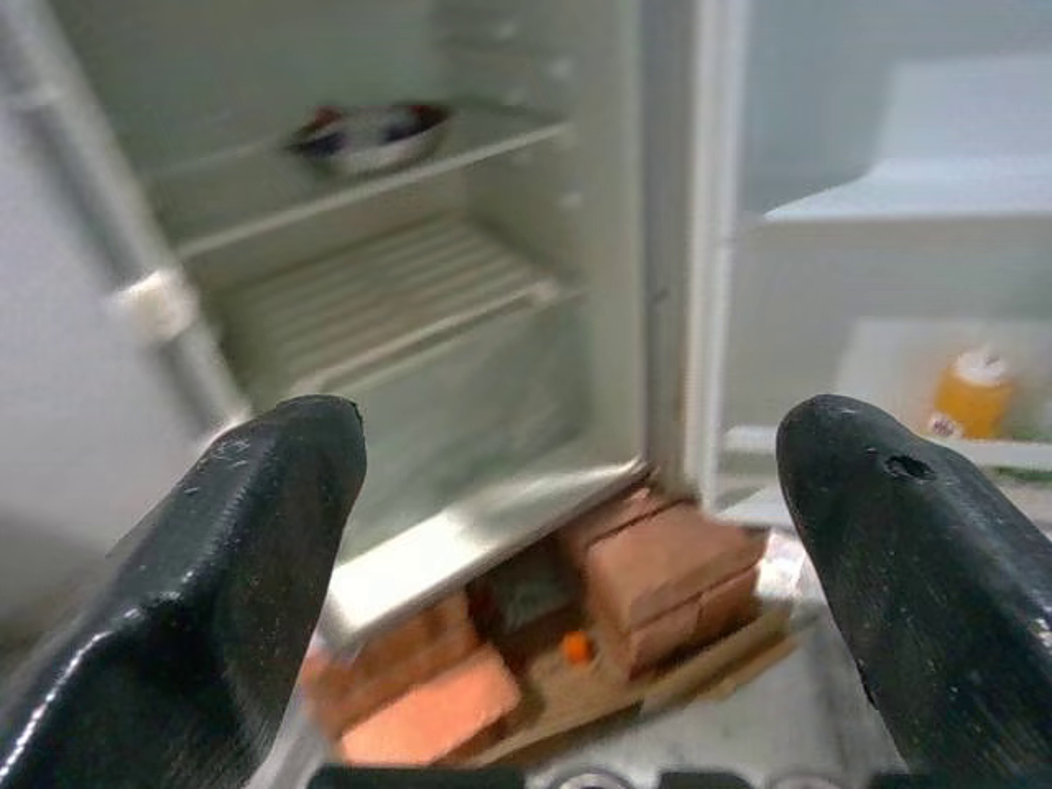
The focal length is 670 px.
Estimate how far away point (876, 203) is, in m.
0.514
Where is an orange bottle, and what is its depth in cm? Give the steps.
Pixel: (977, 387)
Edge pixels: (959, 436), (989, 347)
Size in pixels = √((989 − 959)² + (436 − 347)²) = 94 px
Real size ≈ 8.4 cm
Distance = focal length × real size ÷ size in pixels = 670 × 8.4 ÷ 94 = 59.9 cm
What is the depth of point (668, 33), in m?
0.530
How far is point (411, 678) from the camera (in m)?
0.835
